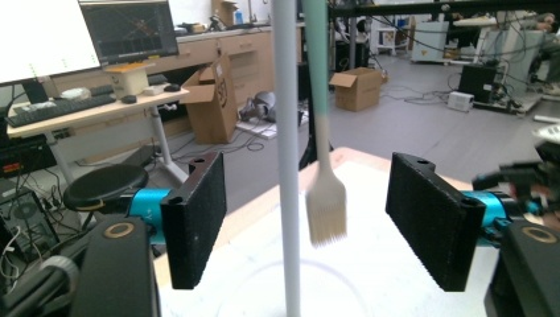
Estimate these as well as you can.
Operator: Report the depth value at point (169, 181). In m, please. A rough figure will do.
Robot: That's 2.0 meters.
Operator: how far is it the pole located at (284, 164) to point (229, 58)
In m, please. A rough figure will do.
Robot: It comes to 2.7 meters.
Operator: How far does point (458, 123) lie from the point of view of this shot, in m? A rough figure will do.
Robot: Approximately 2.7 meters.
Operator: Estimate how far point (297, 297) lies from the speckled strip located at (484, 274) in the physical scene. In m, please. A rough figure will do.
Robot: This image doesn't seem to have a speckled strip in it.
